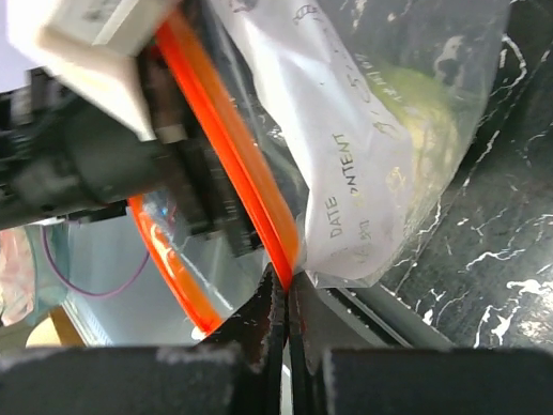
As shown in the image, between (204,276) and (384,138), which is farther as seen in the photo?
(204,276)

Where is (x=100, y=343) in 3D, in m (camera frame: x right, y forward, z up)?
(-0.364, 0.868, -0.282)

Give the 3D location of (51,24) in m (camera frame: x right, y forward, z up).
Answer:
(-0.060, 0.113, 0.049)

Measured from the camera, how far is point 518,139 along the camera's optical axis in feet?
0.882

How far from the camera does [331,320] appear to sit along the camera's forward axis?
0.092 m

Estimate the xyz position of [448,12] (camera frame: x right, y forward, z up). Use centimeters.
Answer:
(11.7, 28.0, 13.3)

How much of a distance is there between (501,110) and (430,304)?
0.515 ft

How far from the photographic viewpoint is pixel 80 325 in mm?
935

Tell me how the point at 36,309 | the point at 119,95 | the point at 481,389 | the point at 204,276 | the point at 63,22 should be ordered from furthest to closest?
the point at 36,309 → the point at 204,276 → the point at 119,95 → the point at 63,22 → the point at 481,389

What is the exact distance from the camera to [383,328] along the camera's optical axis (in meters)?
0.373

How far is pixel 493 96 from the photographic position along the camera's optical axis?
27.5 centimetres

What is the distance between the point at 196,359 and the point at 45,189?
164 mm

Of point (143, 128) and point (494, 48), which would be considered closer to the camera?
point (143, 128)

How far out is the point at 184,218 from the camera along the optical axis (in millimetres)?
192

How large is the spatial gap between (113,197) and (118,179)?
12 mm

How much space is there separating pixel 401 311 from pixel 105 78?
1.002ft

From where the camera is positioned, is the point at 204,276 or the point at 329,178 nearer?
the point at 329,178

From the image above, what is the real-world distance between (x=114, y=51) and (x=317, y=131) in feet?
0.225

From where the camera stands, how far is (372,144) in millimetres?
149

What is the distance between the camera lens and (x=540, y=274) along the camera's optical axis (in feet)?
0.892

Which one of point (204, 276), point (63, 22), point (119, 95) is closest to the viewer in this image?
point (63, 22)

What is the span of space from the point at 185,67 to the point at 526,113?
229 millimetres

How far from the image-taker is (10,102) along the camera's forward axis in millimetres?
173
